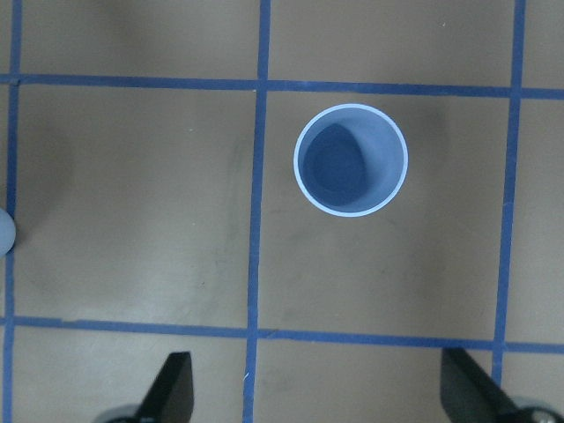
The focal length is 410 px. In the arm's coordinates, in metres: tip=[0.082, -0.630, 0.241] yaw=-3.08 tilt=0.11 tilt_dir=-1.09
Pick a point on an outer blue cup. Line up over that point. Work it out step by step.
Outer blue cup: pixel (351, 149)
Spot straight below the gripper: (309, 274)
Offset right in the image ≈ 0.041 m
Offset up in the image ≈ 0.118 m
Image right, in the arm's axes = (cos(yaw), sin(yaw)) = (cos(-3.08), sin(-3.08)) = (-0.998, -0.062)
Image up, in the arm's axes = (-sin(yaw), cos(yaw)) = (0.062, -0.998)
Move = offset right * image right + offset up * image up = 0.041 * (-0.998, -0.062) + 0.118 * (0.062, -0.998) = (-0.034, -0.120) m
Goal = tip + move = (0.082, -0.630) + (-0.034, -0.120) = (0.048, -0.750) m
Distance to move = sqrt((-0.034)^2 + (-0.120)^2) = 0.125 m
Lined up before the move (within 0.02 m)? 0.125 >= 0.02, so no
